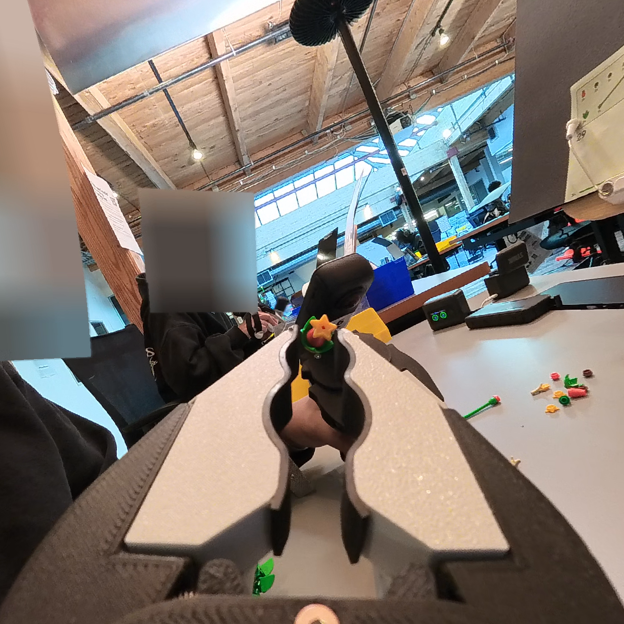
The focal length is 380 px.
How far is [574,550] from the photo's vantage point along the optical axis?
0.06 meters

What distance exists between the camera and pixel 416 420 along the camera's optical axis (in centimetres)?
8.7

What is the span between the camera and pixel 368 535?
2.59 inches

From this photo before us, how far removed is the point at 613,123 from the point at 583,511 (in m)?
0.30

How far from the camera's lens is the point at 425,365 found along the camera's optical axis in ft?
1.87

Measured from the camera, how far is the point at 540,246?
3381 millimetres

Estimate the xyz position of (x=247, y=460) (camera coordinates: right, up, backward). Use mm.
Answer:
(-13, -31, -76)

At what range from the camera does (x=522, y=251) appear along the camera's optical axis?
0.76 m

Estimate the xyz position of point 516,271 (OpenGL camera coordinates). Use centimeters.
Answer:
(40.4, 7.0, -76.4)

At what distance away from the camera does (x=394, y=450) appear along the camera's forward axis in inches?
3.07

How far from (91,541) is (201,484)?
0.02 meters

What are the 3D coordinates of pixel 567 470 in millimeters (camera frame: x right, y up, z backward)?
(160, -101, -223)

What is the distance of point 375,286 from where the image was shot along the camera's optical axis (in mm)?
1018

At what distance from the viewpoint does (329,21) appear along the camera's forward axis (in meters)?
1.85
